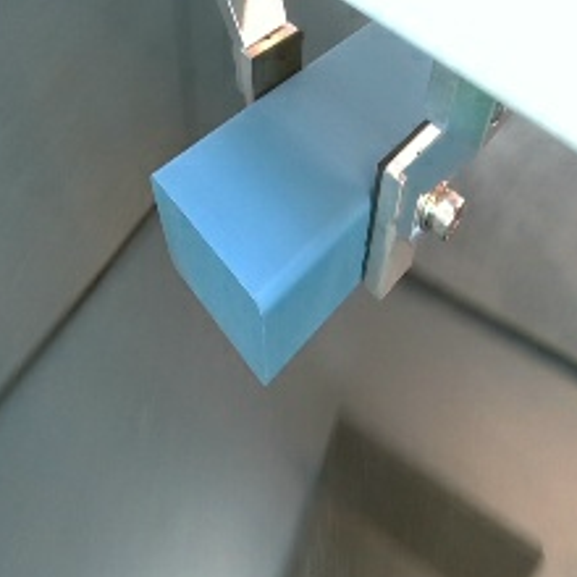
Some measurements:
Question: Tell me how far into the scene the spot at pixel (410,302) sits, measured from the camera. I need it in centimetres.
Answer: That's 32.0 centimetres.

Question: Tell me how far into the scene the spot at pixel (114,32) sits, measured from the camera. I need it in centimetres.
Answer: That's 33.4 centimetres.

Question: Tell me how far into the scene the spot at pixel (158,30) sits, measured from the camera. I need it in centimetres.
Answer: That's 35.9 centimetres.

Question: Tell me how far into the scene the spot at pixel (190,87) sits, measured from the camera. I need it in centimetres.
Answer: That's 37.8 centimetres.

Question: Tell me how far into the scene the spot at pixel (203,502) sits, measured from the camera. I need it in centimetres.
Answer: That's 25.4 centimetres.

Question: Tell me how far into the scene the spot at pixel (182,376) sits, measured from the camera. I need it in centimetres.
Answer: That's 29.1 centimetres.

